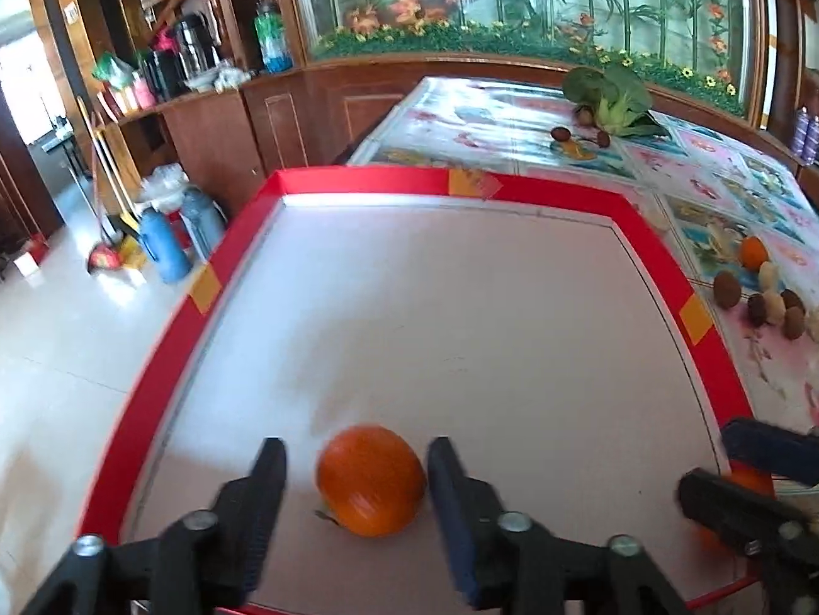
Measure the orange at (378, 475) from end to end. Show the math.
True span ~ 3.1 cm
Edge pixels: (328, 509), (414, 452)
Span in pixels = sqrt((414 - 328)**2 + (509 - 452)**2) = 103 px
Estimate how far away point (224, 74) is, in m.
1.093
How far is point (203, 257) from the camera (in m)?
1.554
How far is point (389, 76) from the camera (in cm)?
109.5
